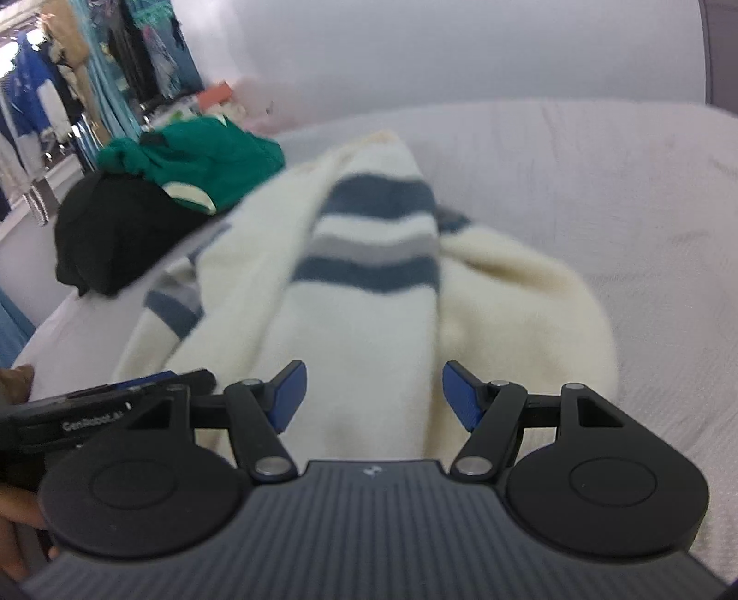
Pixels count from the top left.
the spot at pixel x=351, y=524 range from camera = 4 centimetres
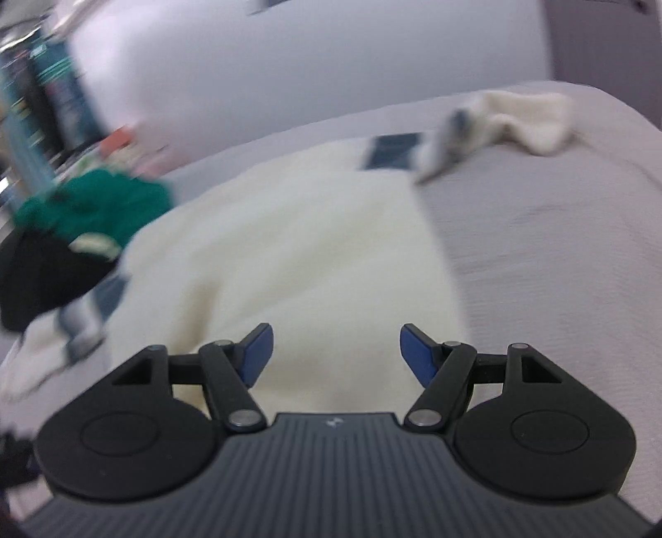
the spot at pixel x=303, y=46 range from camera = 137 centimetres
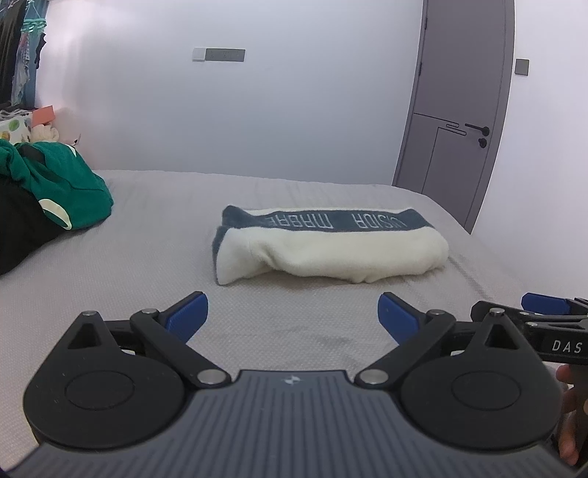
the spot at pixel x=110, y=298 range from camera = 41 centimetres
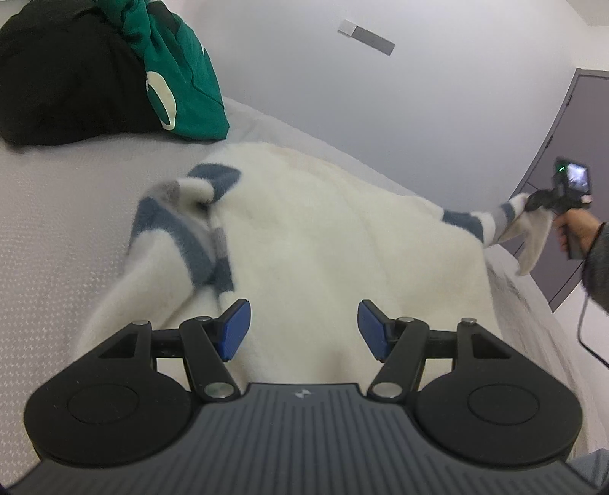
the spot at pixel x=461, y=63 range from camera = 133 centimetres
